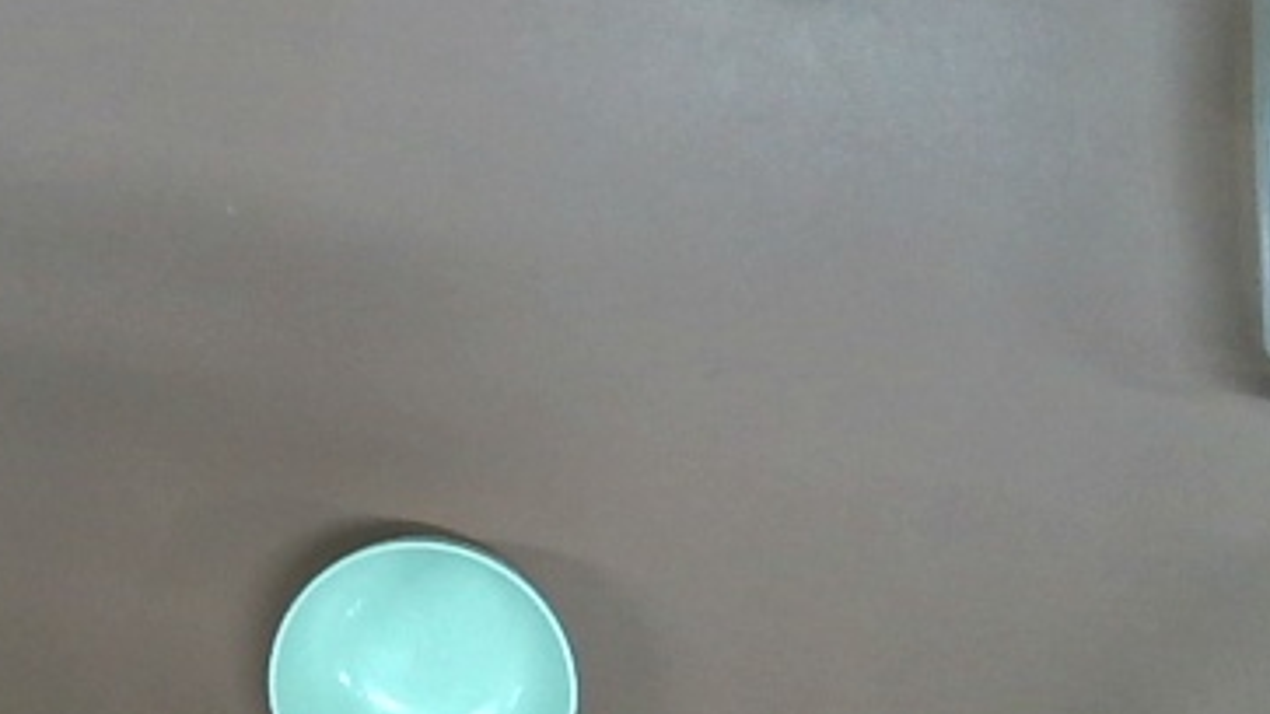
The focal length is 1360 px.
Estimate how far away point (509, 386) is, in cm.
61.8
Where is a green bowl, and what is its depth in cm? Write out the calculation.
Pixel: (425, 666)
Endpoints: (271, 687), (575, 687)
Size in pixels = 575 − 271 = 304 px
Real size ≈ 13.6 cm
Distance from the camera = focal length × real size / size in pixels = 1360 × 13.6 / 304 = 60.8 cm
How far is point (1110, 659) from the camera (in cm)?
61.2
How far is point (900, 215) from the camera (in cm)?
59.4
